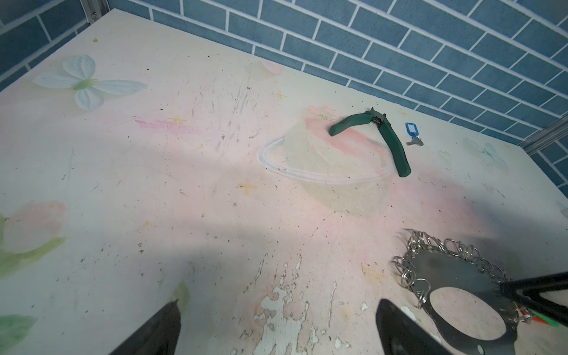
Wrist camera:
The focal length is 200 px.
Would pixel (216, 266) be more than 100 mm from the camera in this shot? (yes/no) Yes
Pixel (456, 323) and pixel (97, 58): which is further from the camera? Pixel (97, 58)
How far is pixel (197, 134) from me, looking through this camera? 275 mm
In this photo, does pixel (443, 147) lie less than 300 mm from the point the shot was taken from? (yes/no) No
